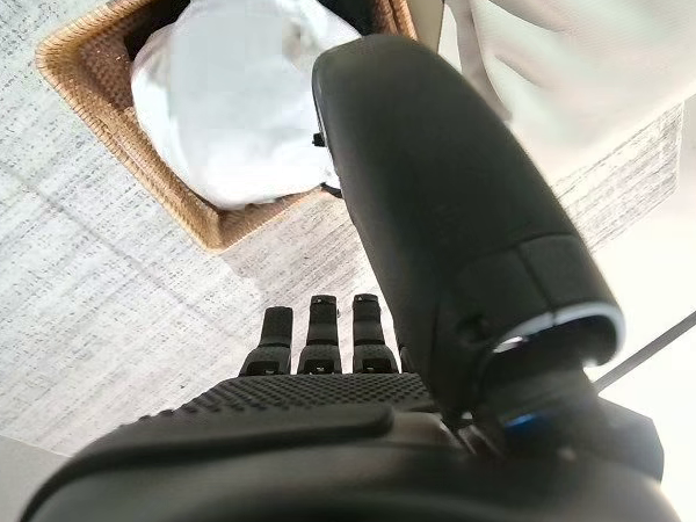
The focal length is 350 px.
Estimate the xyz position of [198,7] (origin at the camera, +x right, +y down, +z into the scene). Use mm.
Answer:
(-181, -309, 427)

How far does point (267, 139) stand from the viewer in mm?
483

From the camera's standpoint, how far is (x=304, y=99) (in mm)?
462

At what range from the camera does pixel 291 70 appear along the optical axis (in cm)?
45.0

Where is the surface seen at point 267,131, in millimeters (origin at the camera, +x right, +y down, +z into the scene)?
(-109, -176, 478)

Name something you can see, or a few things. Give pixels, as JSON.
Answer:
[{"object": "basket", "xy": [93, 74]}]

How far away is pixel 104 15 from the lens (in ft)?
1.350

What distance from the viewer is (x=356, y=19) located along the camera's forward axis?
0.528m

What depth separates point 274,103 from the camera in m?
0.462

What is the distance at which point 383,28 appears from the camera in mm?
554

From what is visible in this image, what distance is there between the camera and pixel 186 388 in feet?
3.923

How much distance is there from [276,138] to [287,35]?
0.414 feet
